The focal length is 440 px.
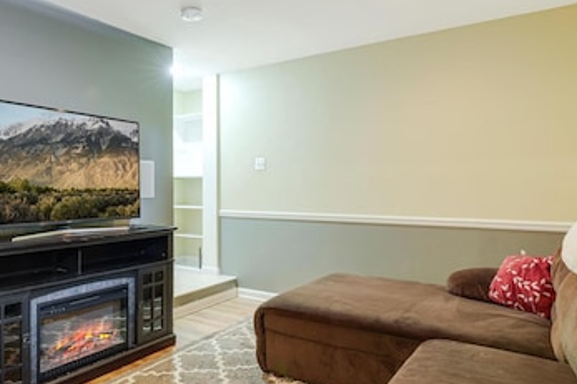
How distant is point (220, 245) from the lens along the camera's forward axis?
14.8 feet

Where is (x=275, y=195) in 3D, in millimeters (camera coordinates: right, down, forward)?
(-166, 29, 4247)

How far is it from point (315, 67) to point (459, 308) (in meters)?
2.42

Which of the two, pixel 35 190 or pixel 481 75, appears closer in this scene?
pixel 35 190

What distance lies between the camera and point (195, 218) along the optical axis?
523cm

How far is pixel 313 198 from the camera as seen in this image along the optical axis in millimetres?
4067

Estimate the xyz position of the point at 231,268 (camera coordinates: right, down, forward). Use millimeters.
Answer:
(-611, 779, 4450)

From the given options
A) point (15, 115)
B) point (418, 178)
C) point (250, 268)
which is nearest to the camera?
point (15, 115)

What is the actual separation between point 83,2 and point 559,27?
10.2 feet

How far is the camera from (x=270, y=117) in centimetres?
425

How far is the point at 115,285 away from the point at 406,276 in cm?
227

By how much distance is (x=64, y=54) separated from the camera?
2.66 metres

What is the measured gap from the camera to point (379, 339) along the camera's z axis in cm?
227

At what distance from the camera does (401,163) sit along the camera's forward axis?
3.72 metres

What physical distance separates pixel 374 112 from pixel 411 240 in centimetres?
107

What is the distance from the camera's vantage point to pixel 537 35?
3317mm

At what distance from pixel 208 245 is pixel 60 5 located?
2725 millimetres

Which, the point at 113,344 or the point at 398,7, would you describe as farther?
the point at 398,7

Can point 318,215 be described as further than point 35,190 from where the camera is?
Yes

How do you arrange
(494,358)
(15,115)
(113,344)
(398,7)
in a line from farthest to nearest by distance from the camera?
(398,7) > (113,344) > (15,115) > (494,358)

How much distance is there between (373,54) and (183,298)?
258cm

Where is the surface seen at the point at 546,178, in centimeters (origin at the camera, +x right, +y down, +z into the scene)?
(168, -9, 332)

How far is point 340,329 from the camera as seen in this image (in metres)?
2.35
